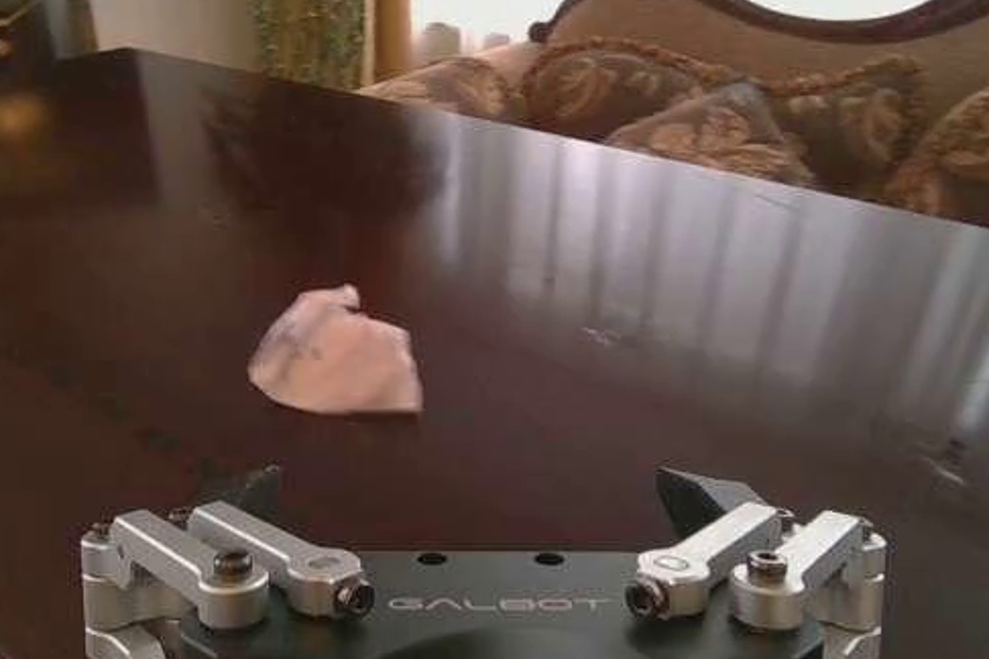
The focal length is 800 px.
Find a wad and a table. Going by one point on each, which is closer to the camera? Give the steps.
Wad: at (334, 363), depth ≈ 27.5 cm
Table: at (749, 316), depth ≈ 33.2 cm
Depths: 27.5 < 33.2
Closer: wad
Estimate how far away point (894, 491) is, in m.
0.24
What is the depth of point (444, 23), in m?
2.72
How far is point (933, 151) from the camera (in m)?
1.23
